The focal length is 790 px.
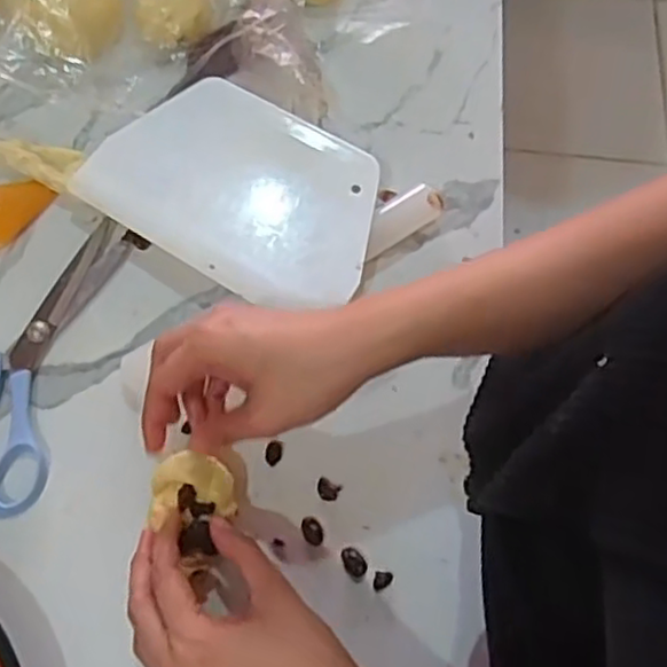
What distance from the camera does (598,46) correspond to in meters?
1.806

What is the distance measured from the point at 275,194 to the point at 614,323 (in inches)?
9.99

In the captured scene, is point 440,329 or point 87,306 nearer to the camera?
point 440,329

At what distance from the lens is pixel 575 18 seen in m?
1.782

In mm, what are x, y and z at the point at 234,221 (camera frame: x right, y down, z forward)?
(-63, -71, 481)

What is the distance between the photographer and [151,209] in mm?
479

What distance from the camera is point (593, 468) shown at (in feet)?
0.943

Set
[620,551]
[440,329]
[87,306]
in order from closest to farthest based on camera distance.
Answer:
[620,551] → [440,329] → [87,306]

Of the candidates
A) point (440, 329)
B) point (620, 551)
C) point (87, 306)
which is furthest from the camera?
point (87, 306)

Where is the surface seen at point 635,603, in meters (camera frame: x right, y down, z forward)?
(0.089, 0.079, 0.266)

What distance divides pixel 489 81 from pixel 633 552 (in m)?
0.377

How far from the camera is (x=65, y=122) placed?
1.696 feet

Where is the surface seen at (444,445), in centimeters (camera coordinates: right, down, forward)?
(6.1, 6.1, 48.0)

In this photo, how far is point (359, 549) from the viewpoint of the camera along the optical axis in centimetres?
45.8

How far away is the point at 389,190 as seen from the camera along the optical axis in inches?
20.87

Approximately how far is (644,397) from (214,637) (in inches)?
8.39

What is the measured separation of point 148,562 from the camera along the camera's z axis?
0.410 m

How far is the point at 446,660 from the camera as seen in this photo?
443 millimetres

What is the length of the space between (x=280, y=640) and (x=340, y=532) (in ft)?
0.312

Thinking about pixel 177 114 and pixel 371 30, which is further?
pixel 371 30

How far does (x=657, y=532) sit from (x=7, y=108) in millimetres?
472

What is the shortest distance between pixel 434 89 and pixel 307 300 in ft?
0.638

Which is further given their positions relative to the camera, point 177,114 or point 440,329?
point 177,114
